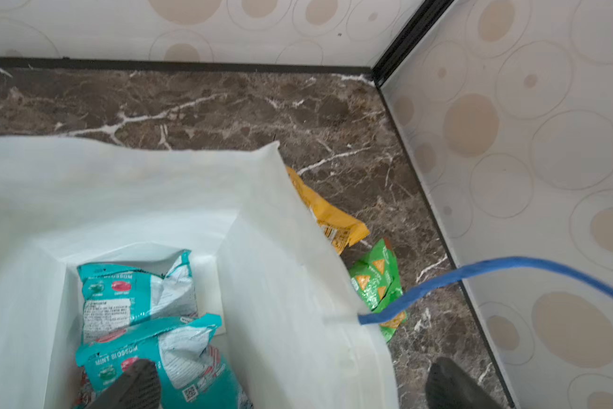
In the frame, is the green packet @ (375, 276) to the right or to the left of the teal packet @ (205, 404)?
Right.
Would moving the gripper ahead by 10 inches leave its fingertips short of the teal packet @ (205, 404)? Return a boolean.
False
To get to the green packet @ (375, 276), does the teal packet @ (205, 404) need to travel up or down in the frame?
Up.
